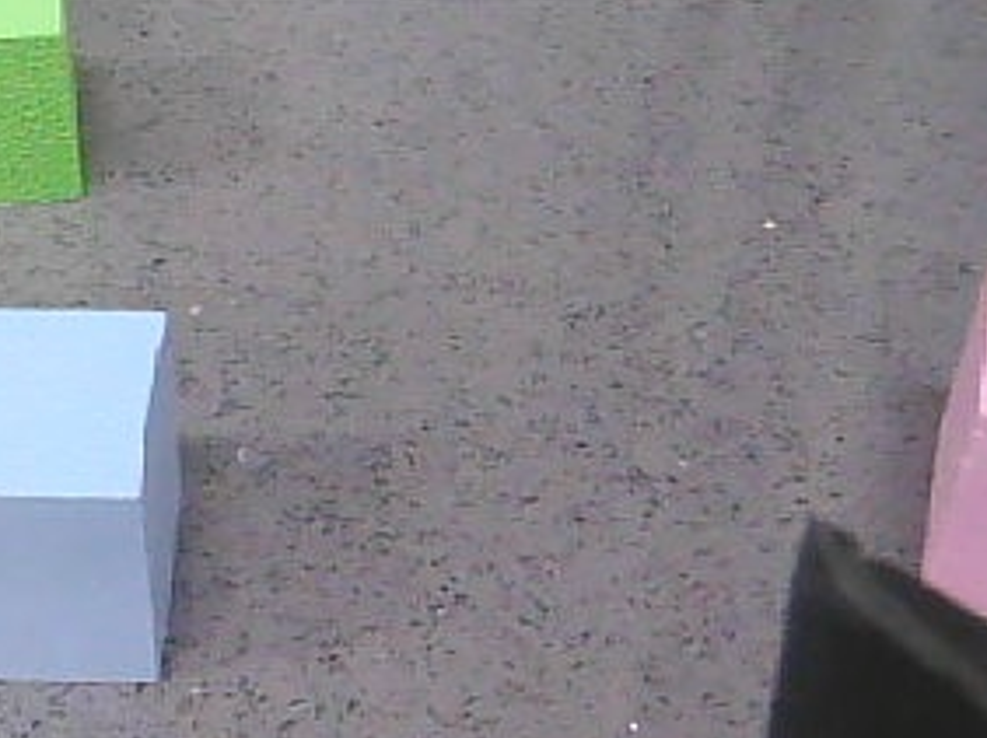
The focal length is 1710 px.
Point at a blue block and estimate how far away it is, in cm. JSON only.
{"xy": [22, 477], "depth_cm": 35.6}
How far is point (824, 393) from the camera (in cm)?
45.9
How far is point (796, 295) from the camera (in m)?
0.491
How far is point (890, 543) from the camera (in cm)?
41.6
